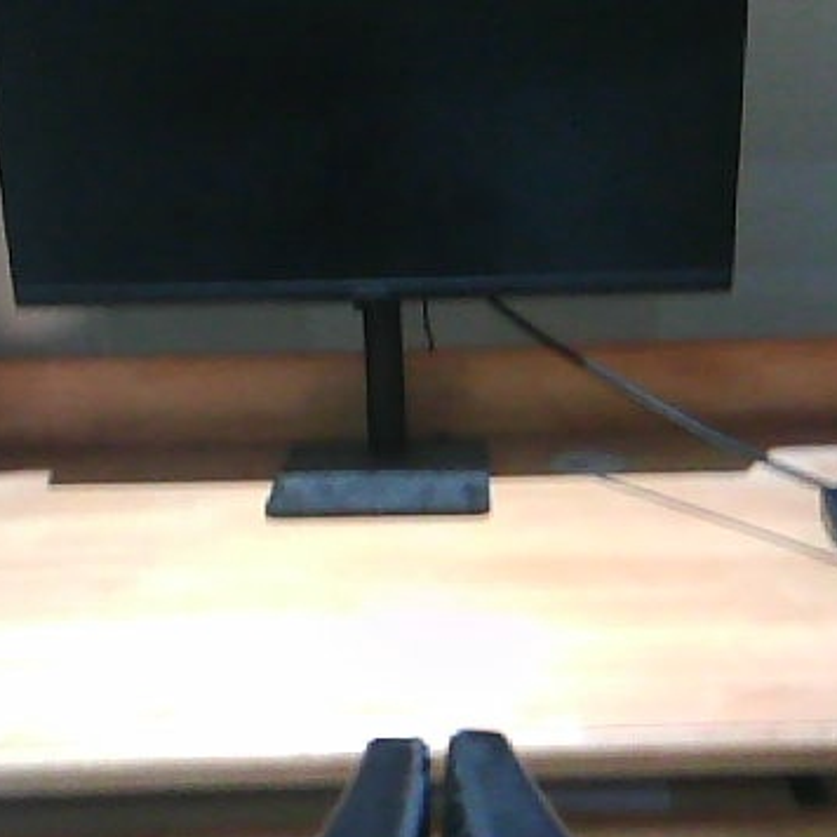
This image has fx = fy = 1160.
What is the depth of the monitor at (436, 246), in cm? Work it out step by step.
Real size ≈ 53.0 cm
Edge pixels: (8, 246), (734, 246)
Size in the image = 734 - 8 = 726 px
Distance from the camera = focal length * real size / size in the image = 1160 * 53.0 / 726 = 84.7 cm
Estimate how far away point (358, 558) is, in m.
0.796
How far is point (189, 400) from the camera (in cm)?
103.8
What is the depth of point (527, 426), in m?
1.052
